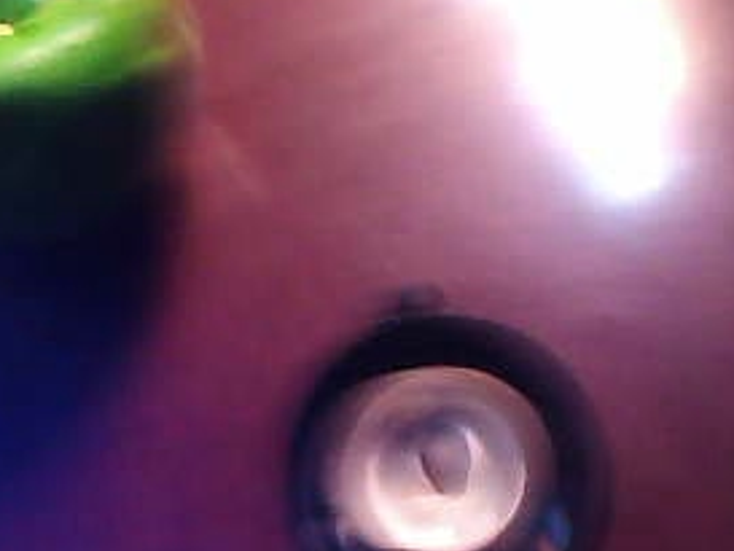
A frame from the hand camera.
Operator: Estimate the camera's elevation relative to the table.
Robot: 0.272m.
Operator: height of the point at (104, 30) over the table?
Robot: 0.058m.
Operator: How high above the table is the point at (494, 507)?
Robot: 0.040m.
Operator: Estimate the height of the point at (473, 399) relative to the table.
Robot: 0.042m.
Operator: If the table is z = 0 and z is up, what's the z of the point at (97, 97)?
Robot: 0.050m.
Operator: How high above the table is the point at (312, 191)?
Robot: 0.000m.
